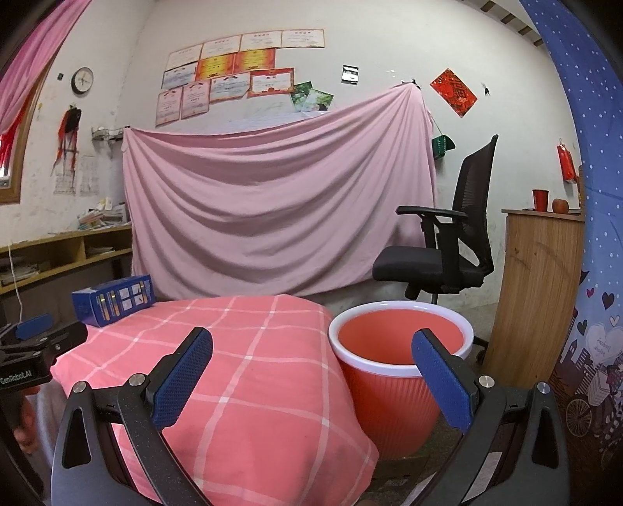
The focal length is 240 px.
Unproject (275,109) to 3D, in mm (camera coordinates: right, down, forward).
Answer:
(-194, -866, 1173)

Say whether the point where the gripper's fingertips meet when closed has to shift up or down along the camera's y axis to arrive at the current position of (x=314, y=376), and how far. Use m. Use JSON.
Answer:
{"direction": "down", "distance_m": 0.104}

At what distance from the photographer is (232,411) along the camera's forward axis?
0.187 meters

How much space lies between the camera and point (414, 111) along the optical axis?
1.130 metres

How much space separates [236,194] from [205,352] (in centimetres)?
122.4

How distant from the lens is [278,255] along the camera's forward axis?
1.251 meters

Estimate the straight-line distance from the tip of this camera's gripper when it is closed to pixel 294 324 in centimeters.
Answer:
29.3

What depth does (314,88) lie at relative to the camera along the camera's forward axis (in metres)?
1.151

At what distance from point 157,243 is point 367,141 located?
4.301 ft

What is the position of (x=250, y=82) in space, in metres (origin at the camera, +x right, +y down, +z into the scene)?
(-0.354, -1.078, 1.130)

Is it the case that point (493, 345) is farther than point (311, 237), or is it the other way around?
point (311, 237)

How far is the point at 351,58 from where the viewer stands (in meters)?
1.110

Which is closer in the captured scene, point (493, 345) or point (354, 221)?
point (493, 345)

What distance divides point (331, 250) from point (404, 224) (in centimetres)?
43.3

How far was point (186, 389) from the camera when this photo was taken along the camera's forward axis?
75mm

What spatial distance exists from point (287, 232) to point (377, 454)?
110.2 cm

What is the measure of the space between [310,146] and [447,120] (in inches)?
37.65

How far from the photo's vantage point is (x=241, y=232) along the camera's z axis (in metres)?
1.232

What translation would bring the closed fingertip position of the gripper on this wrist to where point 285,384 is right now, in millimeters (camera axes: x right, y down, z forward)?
(-28, 104, 112)

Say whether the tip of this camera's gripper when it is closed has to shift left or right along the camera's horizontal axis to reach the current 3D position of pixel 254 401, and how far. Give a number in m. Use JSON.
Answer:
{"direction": "left", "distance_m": 0.056}

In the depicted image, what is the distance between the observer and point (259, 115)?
117.6cm

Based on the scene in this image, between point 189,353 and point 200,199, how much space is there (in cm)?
127.2

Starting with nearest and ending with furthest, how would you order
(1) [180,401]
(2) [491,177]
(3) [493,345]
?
(1) [180,401], (3) [493,345], (2) [491,177]

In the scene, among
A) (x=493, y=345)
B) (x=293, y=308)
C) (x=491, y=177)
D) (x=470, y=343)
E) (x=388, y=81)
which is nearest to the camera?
(x=470, y=343)

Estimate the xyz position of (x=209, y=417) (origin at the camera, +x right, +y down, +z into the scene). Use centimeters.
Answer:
(-9.4, 14.7, 17.4)

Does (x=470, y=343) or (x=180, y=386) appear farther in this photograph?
(x=470, y=343)

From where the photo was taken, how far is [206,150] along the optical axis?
1.140 metres
